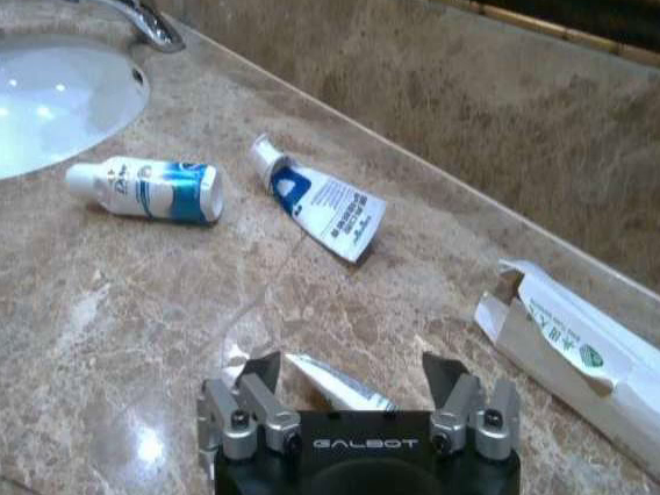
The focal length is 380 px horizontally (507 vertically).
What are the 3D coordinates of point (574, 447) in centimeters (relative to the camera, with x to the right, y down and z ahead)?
(14.9, 9.2, 22.7)

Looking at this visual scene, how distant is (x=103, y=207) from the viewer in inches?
14.43

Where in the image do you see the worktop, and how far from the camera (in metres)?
(98, 309), 0.289 metres

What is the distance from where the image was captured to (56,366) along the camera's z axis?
0.258 meters

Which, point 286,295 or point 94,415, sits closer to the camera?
point 94,415

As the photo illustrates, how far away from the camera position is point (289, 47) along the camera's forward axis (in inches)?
20.53

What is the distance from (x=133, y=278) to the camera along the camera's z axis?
310 millimetres

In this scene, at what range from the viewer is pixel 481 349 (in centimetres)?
27.1

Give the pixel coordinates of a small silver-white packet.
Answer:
(332, 384)

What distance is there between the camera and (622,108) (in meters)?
0.278

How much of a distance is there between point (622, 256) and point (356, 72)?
30.4 cm

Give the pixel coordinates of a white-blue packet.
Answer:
[328,202]

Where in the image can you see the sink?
(41, 103)

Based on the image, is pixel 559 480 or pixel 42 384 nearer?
pixel 559 480

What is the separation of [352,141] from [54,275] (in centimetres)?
31.3

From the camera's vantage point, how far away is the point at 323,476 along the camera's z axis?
11.5 centimetres

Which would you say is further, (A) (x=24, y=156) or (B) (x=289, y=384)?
(A) (x=24, y=156)

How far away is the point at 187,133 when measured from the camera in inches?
18.21

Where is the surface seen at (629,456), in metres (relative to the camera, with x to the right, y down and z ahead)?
(0.178, 0.093, 0.221)

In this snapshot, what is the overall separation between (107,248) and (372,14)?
12.56 inches

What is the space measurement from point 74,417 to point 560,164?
0.393 m

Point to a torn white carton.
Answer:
[590,356]
